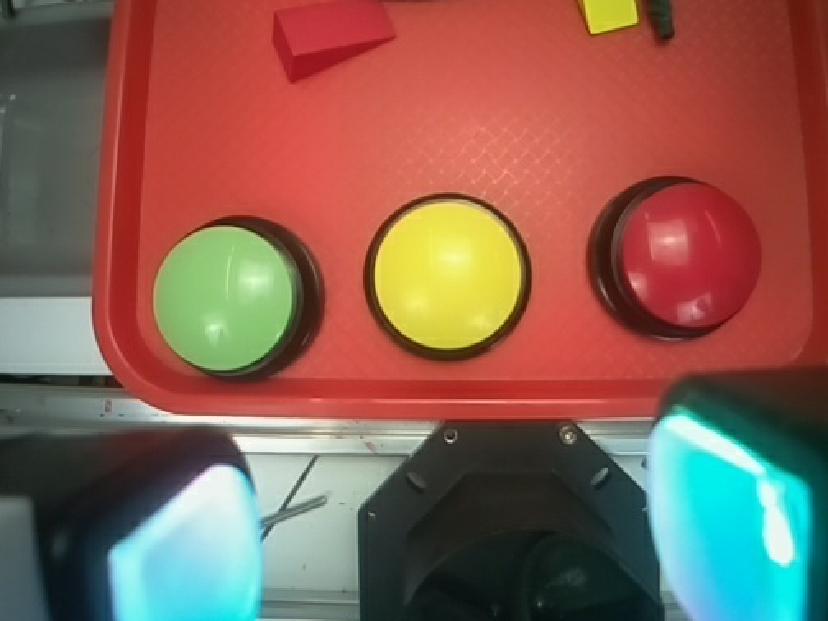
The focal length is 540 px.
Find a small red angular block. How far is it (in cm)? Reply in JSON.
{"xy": [319, 35], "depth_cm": 29.7}
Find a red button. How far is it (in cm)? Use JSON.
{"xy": [689, 242], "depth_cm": 26.8}
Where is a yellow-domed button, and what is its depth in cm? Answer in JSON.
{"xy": [447, 270], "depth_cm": 25.8}
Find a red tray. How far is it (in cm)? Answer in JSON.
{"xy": [495, 102], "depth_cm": 30.8}
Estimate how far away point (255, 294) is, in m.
0.249
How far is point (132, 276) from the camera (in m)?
0.291
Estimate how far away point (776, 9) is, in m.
0.317
